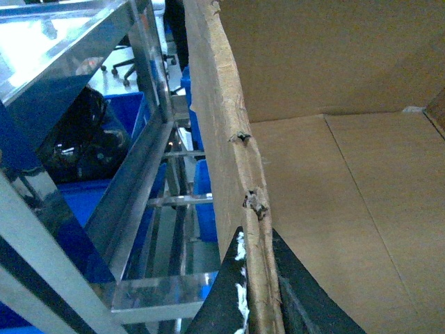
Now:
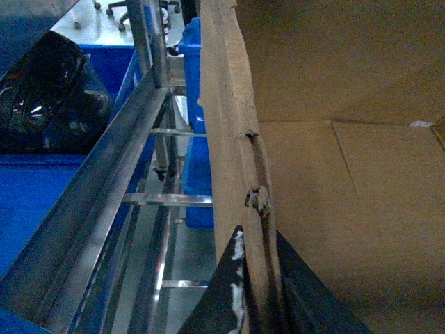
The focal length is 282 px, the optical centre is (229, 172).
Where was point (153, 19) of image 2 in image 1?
[157, 69]
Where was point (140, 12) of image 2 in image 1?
[147, 64]
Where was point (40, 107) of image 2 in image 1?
[73, 147]
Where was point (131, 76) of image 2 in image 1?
[141, 116]
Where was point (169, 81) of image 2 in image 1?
[174, 116]
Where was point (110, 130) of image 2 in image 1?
[133, 153]
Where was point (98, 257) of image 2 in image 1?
[134, 240]
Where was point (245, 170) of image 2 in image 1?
moved
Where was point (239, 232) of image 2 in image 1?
on the gripper
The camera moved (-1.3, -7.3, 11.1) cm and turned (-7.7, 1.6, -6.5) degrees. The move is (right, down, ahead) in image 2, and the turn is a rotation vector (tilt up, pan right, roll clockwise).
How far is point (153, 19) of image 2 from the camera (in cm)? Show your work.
Same point in image 1: (157, 69)
Lens distortion: small
With the camera's turn undone = (157, 69) rotated by (7.7, -1.6, 6.5) degrees = (159, 14)
Disparity in x = 159 - 153 = 6 px, too small to triangulate
Depth: about 65.0 cm
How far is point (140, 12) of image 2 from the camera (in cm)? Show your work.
Same point in image 1: (147, 64)
Lens distortion: small
With the camera's turn undone = (147, 64) rotated by (7.7, -1.6, 6.5) degrees = (149, 7)
Disparity in x = 149 - 140 = 9 px, too small to triangulate
Depth: about 63.7 cm
